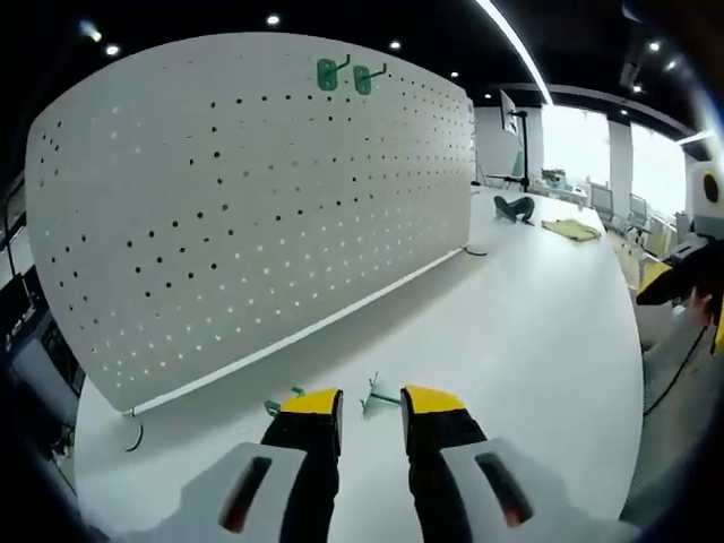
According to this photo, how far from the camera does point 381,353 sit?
0.26m

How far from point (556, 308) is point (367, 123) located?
382 millimetres

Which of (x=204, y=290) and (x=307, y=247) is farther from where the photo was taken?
(x=307, y=247)

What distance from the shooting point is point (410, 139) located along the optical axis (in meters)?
0.31

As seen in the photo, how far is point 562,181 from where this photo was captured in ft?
8.12

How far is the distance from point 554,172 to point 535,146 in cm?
180.1

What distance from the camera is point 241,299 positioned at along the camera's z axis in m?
0.23

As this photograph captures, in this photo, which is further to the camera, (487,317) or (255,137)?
(487,317)

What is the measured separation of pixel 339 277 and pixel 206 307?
16.8 cm

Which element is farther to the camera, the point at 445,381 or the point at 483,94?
the point at 483,94

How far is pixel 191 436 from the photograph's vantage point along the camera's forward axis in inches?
5.88

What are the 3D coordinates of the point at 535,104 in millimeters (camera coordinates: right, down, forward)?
(3731, -3823, 3236)

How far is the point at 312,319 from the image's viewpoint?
297 mm

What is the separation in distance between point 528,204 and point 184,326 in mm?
1003

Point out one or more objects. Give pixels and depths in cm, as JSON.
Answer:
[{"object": "tall white pegboard", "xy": [249, 215], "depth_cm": 20.7}]

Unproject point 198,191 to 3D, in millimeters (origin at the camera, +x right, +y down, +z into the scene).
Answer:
(-151, -76, 165)

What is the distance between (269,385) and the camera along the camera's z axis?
0.22 metres

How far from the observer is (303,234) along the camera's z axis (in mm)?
256
